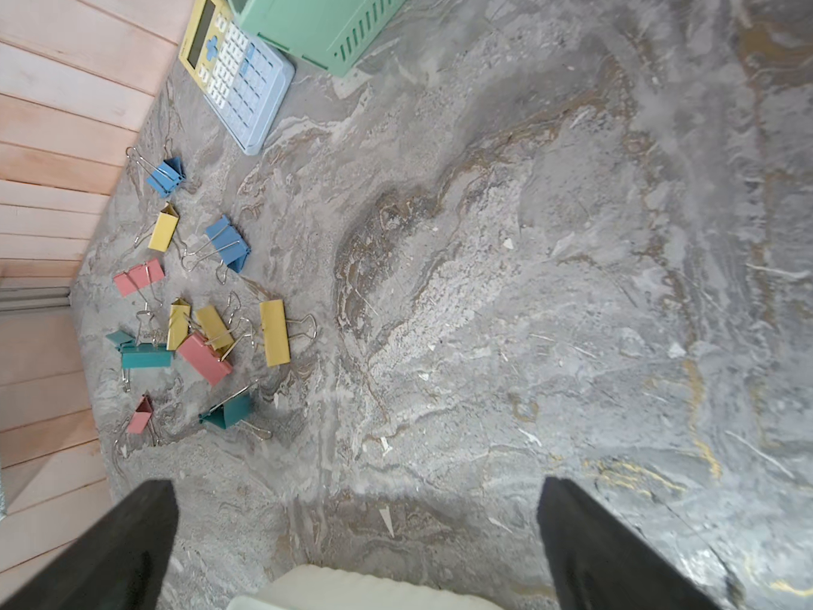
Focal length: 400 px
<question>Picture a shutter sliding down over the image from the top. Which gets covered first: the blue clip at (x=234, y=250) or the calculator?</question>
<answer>the calculator</answer>
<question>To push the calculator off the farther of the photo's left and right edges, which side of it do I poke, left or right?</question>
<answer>left</answer>
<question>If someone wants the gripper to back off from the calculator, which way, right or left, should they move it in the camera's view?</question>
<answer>right</answer>
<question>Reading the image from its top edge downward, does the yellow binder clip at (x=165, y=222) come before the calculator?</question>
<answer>no</answer>
